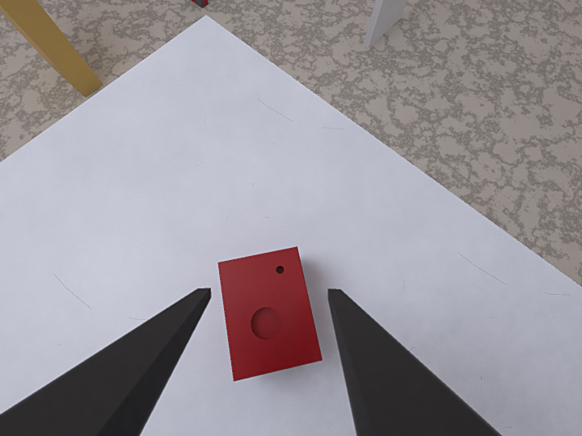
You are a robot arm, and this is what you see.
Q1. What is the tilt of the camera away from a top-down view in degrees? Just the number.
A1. 18

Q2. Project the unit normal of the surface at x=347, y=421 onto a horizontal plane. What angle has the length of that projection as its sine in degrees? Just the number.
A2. 0

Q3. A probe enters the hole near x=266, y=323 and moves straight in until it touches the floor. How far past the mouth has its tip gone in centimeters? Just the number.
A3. 0.4

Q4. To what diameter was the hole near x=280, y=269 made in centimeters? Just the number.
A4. 0.4

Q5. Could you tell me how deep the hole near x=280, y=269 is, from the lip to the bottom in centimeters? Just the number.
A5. 0.7

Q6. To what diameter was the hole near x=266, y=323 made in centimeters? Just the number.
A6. 1.6

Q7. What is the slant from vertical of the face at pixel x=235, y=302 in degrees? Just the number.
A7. 90

